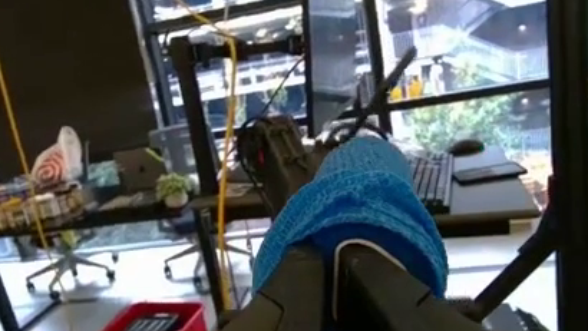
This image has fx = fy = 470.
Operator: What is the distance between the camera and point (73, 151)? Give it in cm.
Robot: 326
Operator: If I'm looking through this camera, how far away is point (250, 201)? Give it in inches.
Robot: 43
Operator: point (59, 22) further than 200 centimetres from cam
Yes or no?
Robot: Yes.
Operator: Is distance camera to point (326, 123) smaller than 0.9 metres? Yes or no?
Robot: No.
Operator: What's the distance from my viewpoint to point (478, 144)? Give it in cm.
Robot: 144
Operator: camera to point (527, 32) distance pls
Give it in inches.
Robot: 122
